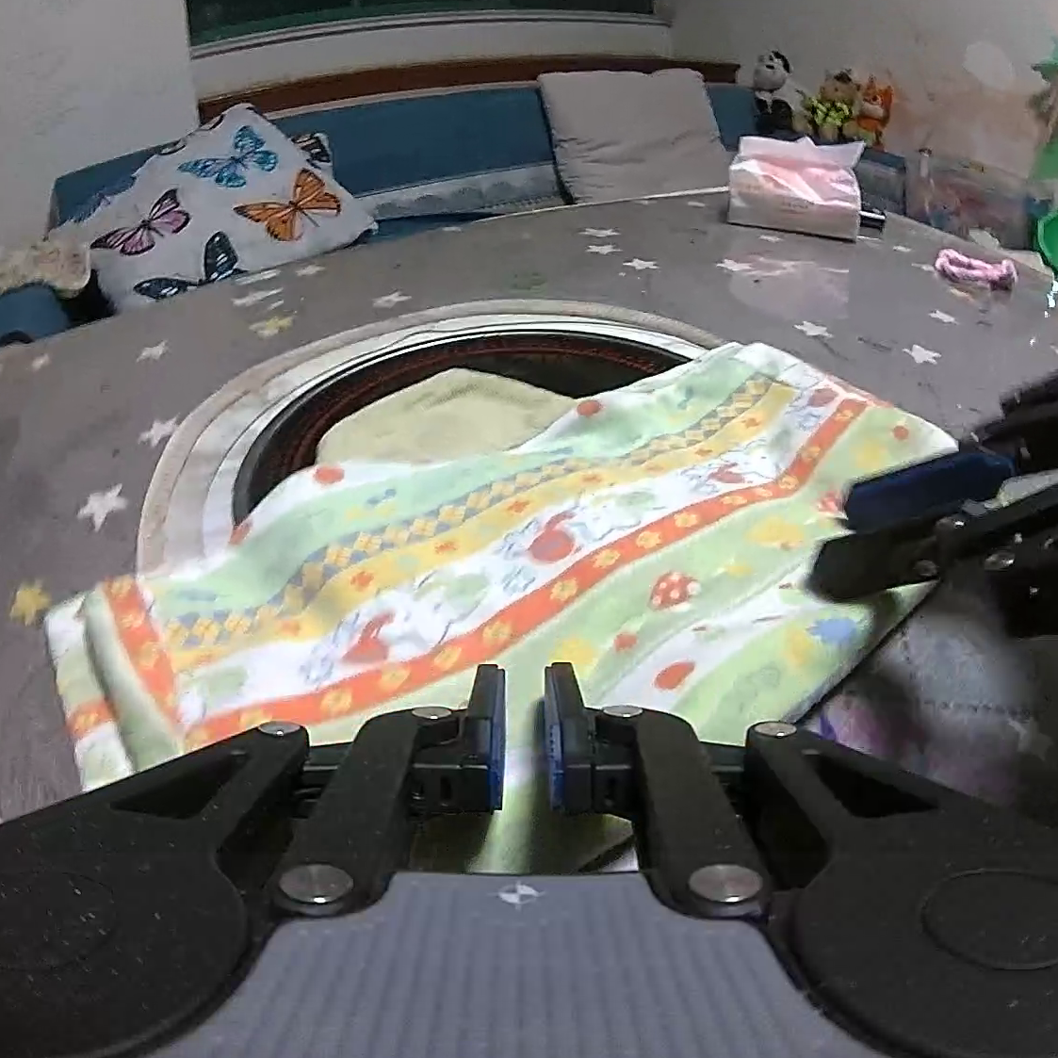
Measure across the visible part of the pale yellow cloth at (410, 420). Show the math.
True size ≈ 10.3 cm
Edge pixels: (327, 433), (565, 396)
Apparent size = sqrt((565 - 327)^2 + (433 - 396)^2) = 241 px
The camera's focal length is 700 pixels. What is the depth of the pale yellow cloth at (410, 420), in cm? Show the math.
Depth = focal length * true size / apparent size = 700 * 10.3 / 241 = 29.9 cm
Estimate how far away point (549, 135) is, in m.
1.890
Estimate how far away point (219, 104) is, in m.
1.701
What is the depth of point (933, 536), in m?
0.155
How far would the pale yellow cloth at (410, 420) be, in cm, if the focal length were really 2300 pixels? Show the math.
Depth = focal length * true size / apparent size = 2300 * 10.3 / 241 = 98.3 cm
